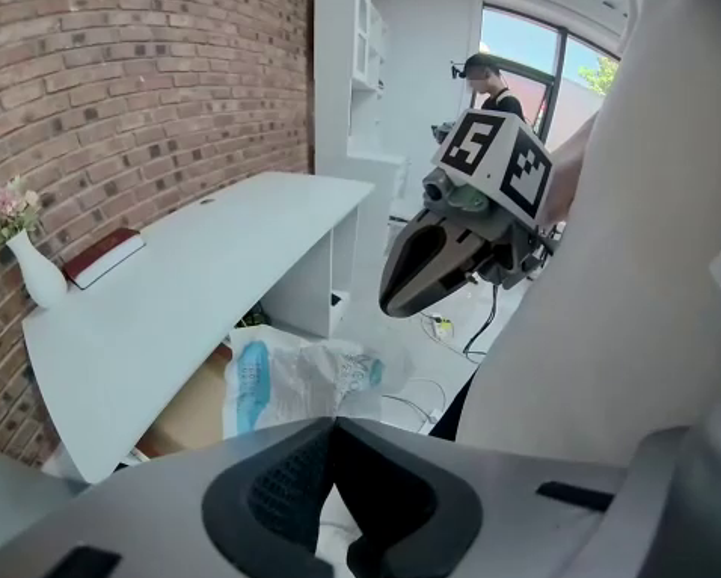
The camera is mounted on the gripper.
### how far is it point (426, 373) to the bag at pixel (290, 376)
129.4 centimeters.

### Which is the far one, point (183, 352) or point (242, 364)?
Point (183, 352).

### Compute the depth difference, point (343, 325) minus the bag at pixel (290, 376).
136.4 centimeters.

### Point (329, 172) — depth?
178.3 centimeters.

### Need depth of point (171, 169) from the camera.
70.3 centimeters.

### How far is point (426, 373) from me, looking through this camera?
126.3 centimeters.

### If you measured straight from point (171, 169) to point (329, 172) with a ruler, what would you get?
127.9 centimeters.

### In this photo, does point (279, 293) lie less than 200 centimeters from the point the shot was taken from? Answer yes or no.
Yes.

